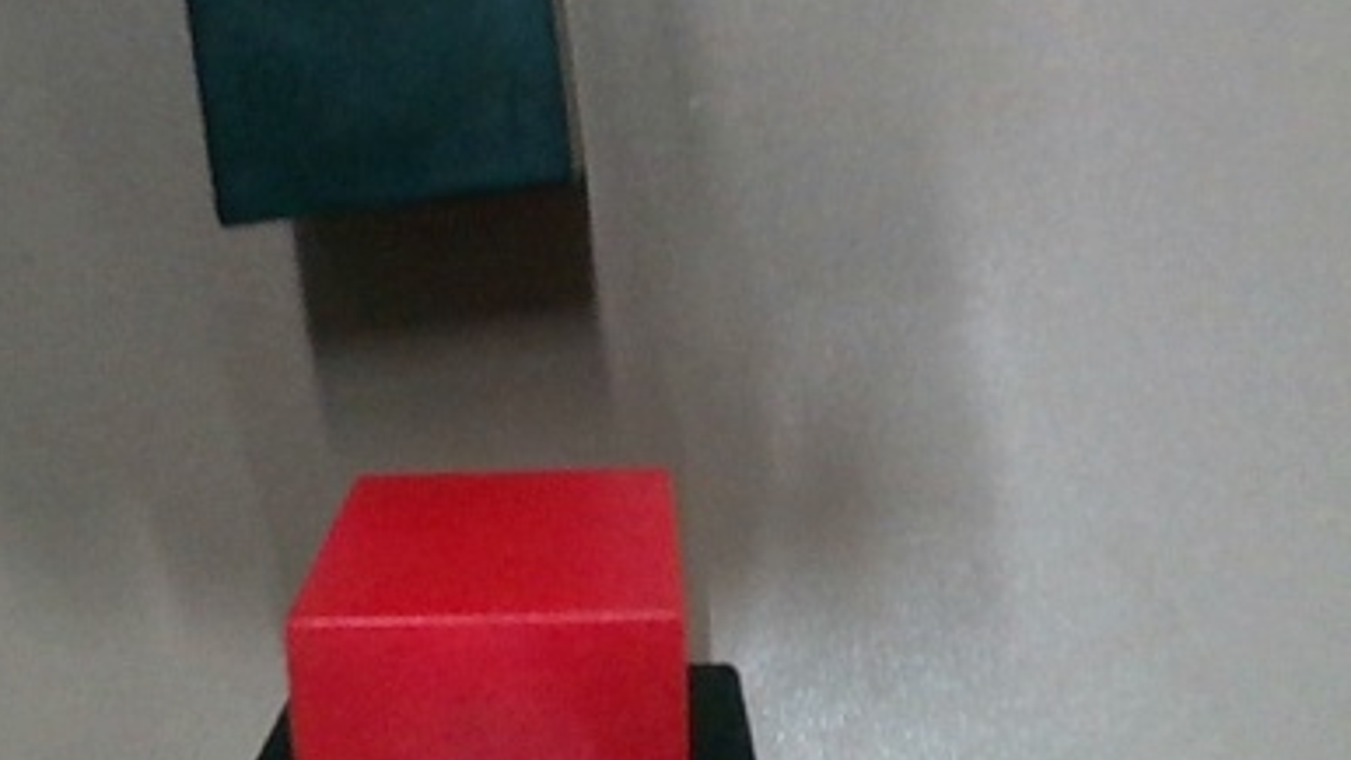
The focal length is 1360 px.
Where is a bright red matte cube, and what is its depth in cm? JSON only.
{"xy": [484, 625], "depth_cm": 12.3}
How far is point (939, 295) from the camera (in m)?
0.161
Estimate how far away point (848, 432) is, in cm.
16.3
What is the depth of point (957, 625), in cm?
16.5
